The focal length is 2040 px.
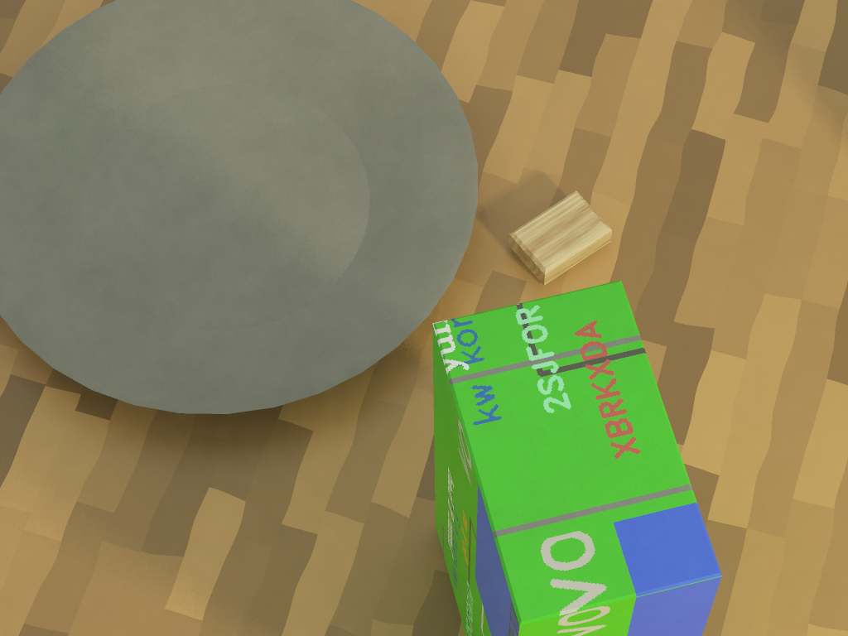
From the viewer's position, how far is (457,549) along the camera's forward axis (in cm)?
69.9

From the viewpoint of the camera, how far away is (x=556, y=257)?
31.58 inches

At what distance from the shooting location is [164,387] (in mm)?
772

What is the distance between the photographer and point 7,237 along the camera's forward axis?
0.805 meters

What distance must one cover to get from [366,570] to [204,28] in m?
0.247

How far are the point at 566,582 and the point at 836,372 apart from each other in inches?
9.85

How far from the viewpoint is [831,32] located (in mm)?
865

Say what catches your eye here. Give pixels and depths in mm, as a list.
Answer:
- box (563, 476): 593 mm

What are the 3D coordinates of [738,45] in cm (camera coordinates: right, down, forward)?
(13.3, -11.5, 86.3)

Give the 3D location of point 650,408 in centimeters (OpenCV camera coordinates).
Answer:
(6.7, 2.7, 60.3)

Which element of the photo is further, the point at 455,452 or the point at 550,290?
the point at 550,290

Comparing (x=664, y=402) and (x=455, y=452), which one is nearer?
(x=455, y=452)

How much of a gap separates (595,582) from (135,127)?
34.9 centimetres

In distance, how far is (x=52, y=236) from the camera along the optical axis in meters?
0.813

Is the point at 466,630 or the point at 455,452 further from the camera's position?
the point at 466,630

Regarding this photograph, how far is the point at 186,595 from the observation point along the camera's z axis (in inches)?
29.57

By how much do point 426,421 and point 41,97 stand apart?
211mm

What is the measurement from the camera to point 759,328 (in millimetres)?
800
